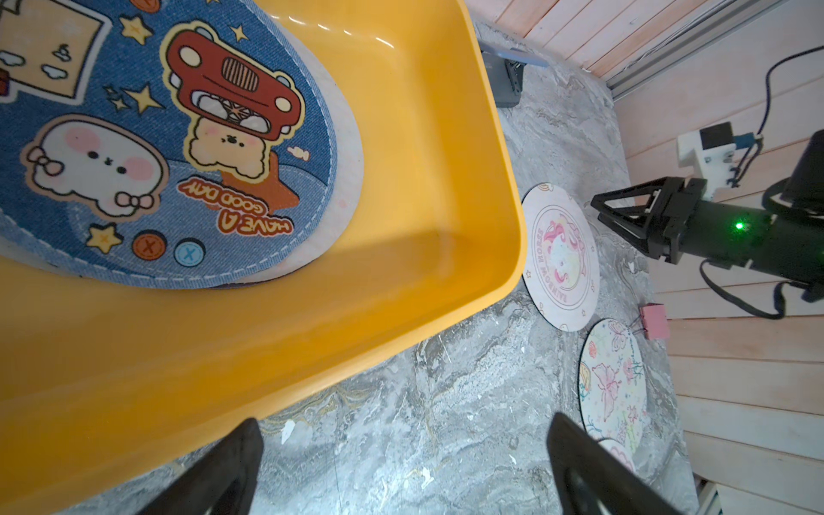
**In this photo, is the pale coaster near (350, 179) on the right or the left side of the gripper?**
left

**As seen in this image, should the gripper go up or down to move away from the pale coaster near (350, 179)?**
down

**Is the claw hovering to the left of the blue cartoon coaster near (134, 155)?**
no

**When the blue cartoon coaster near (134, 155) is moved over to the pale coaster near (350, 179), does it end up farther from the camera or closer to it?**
farther

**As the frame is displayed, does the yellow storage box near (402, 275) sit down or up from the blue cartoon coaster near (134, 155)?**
down

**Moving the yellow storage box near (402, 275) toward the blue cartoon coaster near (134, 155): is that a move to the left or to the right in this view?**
left

